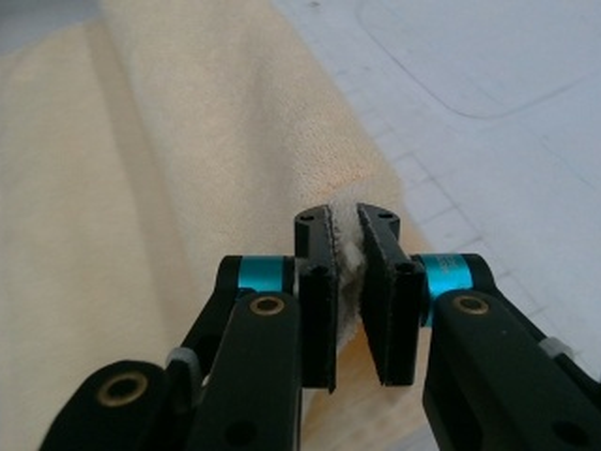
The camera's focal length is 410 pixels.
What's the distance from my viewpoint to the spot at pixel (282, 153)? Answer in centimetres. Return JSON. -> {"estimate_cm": 16.5}
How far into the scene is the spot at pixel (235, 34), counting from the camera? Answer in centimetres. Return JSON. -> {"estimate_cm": 20.1}
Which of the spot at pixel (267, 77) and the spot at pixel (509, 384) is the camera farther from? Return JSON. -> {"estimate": "spot at pixel (267, 77)"}
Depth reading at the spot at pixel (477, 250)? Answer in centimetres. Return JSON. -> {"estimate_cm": 18.0}
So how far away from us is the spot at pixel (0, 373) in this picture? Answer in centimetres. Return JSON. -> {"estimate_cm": 18.6}
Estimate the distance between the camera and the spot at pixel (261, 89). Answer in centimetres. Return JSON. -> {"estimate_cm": 18.3}
